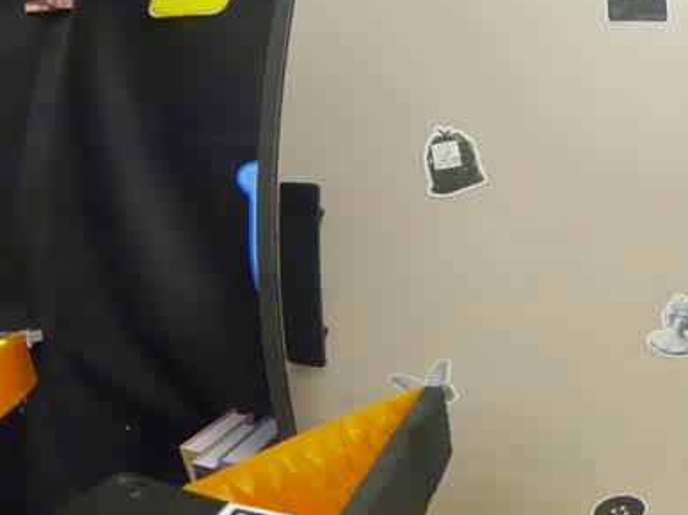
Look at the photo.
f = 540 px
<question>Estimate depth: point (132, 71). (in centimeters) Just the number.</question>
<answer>78.0</answer>
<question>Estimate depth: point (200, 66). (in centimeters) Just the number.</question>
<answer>78.7</answer>
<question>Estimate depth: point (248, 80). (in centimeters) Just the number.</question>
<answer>79.7</answer>
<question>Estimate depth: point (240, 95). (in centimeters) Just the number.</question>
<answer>80.3</answer>
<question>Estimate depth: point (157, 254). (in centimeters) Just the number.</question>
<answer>86.3</answer>
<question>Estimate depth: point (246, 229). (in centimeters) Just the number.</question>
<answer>86.3</answer>
